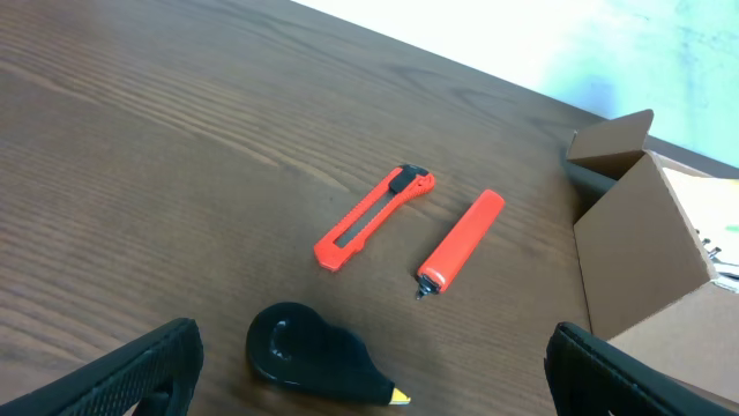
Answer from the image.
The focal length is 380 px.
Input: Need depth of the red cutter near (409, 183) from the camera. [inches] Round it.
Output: It's 13 inches away.
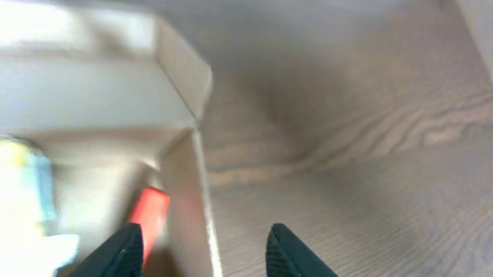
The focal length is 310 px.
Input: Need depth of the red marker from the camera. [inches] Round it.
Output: It's 9 inches away.
